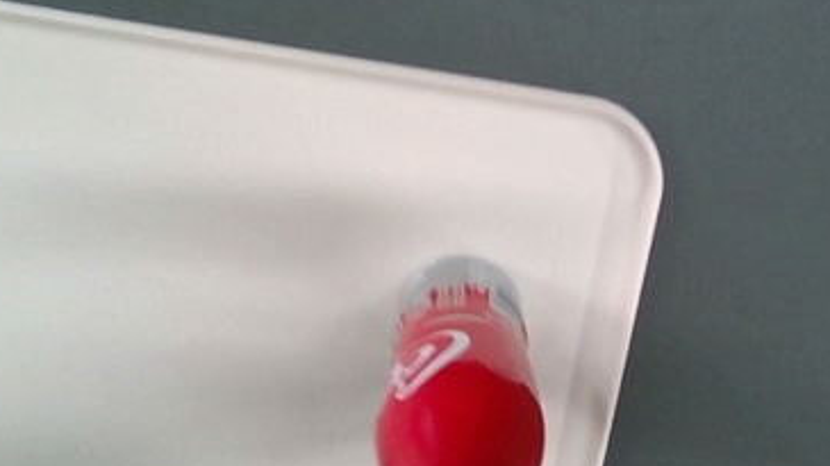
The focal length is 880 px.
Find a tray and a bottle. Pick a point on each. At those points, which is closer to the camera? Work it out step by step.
Tray: at (60, 267), depth: about 34.6 cm
Bottle: at (455, 423), depth: about 24.5 cm
Depths: 24.5 < 34.6
Closer: bottle
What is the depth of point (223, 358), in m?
0.36
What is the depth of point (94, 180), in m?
0.34
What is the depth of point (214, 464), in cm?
37.6
